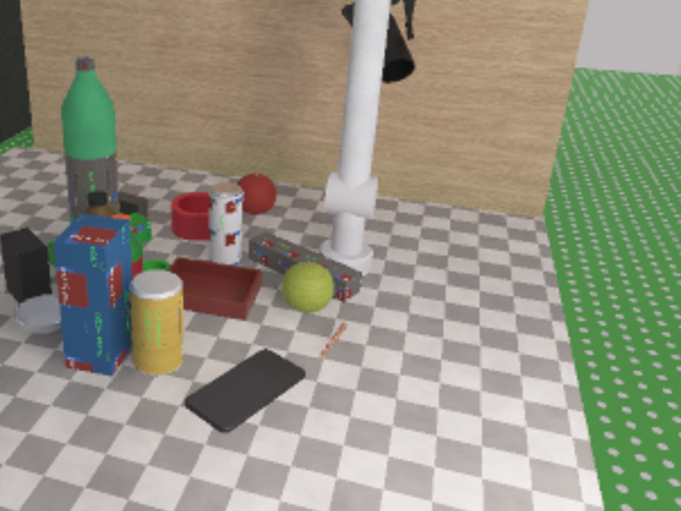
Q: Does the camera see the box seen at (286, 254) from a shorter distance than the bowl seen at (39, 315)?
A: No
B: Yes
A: A
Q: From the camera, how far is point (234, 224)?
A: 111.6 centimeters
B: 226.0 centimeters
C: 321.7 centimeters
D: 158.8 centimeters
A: A
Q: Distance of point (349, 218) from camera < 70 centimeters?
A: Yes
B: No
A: B
